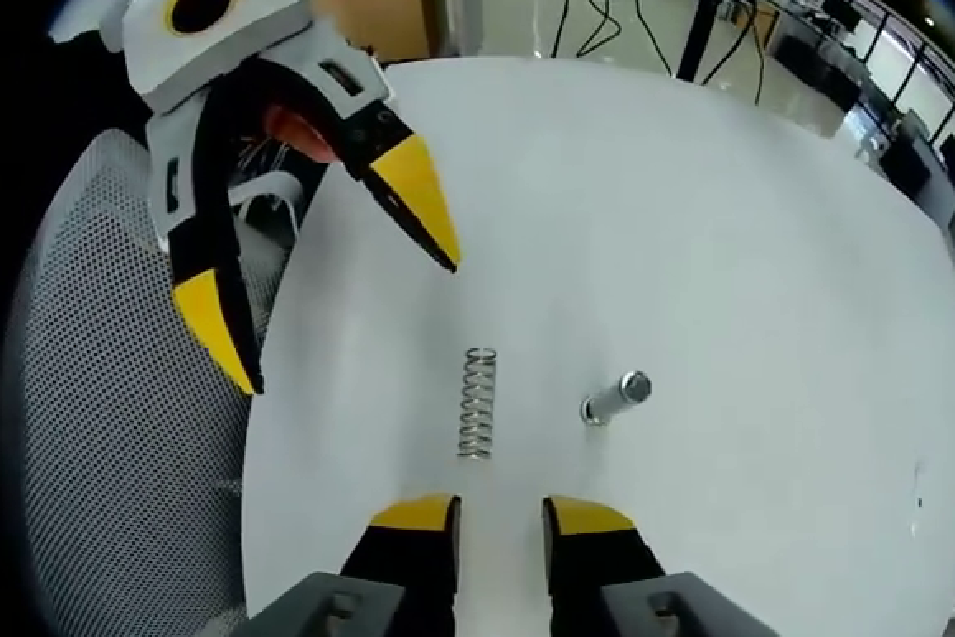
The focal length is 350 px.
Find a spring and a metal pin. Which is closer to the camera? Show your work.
Spring: pixel (479, 373), depth ≈ 17.8 cm
Metal pin: pixel (632, 390), depth ≈ 11.3 cm
Compare the depths: 11.3 < 17.8
Closer: metal pin
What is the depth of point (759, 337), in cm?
18.2
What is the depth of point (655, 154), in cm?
23.8
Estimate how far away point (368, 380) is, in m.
0.179
